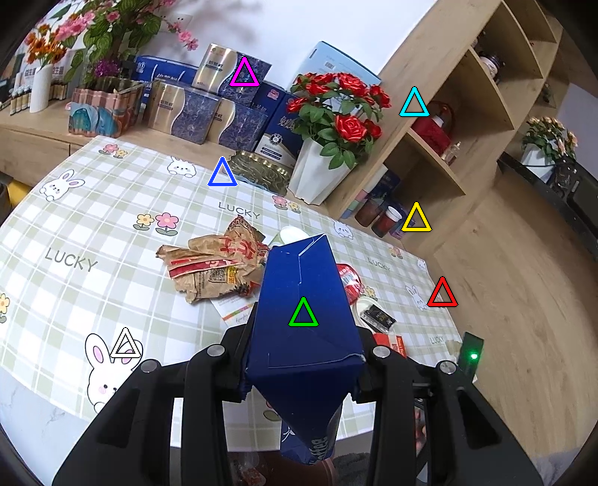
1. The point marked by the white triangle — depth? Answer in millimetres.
189 millimetres.
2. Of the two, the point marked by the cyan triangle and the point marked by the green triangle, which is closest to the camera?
The point marked by the green triangle.
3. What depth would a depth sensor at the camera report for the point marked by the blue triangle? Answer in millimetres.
598 millimetres.
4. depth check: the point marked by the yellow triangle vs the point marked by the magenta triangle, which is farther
The point marked by the yellow triangle.
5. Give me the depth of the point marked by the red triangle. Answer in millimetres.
814 millimetres.
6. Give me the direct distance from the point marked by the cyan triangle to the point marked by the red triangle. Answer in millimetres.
729 millimetres.
